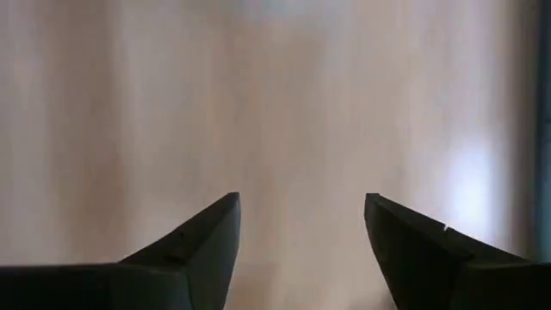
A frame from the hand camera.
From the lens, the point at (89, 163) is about 0.160m away.
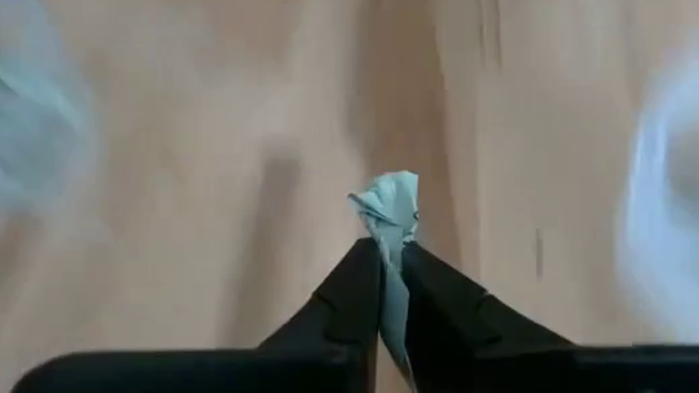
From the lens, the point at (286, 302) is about 0.155m away.
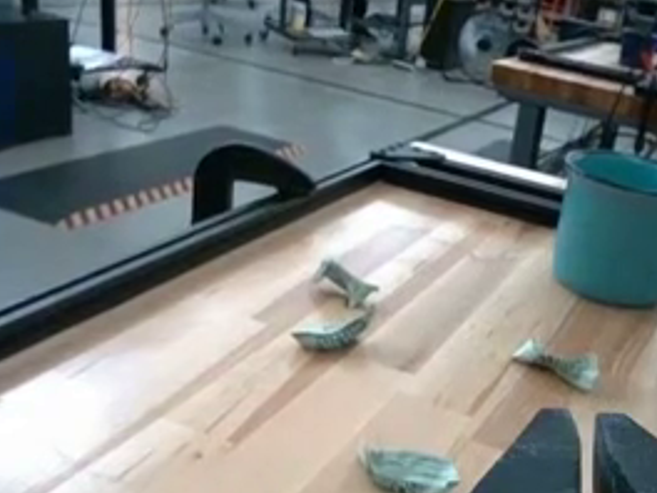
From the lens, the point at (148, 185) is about 3.422m away.
